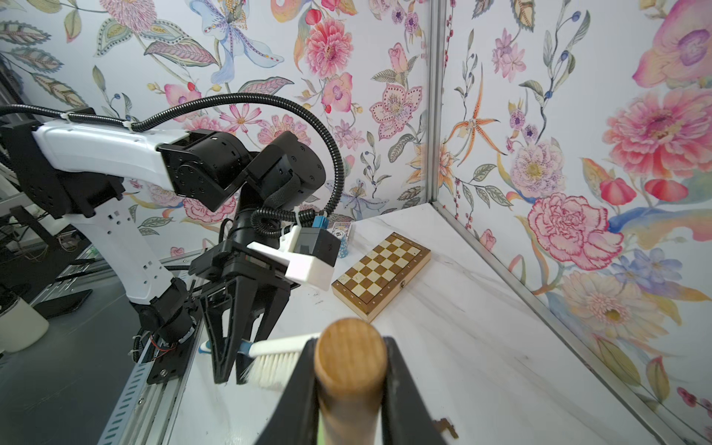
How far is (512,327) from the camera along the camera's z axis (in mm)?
485

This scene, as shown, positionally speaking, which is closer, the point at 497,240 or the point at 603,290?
the point at 603,290

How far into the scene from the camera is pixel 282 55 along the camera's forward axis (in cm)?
63.8

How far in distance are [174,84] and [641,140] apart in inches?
35.14

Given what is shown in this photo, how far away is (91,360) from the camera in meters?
0.544

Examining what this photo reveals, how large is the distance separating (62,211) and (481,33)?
0.797 m

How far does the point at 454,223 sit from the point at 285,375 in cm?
70.4

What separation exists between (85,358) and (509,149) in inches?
40.50

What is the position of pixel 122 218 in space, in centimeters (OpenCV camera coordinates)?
(-35.6, 0.7, 39.2)

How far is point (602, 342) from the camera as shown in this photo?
43.3 centimetres

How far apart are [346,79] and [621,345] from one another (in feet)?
2.523

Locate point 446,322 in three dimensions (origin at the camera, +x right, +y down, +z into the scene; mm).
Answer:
(205, 210, 514)

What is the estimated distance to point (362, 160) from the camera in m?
0.812

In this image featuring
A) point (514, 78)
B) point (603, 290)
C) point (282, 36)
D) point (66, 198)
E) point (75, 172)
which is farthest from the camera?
point (282, 36)

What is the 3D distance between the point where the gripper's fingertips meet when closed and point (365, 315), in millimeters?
457

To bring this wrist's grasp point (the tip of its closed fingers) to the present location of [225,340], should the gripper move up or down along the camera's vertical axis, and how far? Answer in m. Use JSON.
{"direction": "down", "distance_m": 0.053}

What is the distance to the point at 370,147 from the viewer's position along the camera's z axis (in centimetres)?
80.0

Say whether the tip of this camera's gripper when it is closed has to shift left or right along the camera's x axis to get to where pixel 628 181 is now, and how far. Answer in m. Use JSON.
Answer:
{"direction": "right", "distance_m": 0.403}

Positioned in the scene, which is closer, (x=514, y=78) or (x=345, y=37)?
(x=514, y=78)

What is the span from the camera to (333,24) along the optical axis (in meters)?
0.632

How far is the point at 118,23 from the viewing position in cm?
53.8

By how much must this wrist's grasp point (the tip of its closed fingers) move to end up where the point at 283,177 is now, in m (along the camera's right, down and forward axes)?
(-0.067, -0.086, 0.163)

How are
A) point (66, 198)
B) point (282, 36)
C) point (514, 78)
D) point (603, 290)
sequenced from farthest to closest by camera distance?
point (282, 36) > point (514, 78) > point (603, 290) > point (66, 198)

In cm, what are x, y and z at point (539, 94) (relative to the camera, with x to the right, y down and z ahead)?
(35.1, -20.3, 45.5)

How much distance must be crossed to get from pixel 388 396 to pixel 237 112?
74.9 centimetres

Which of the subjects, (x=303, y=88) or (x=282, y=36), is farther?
(x=303, y=88)

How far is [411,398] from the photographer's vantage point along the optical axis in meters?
0.065
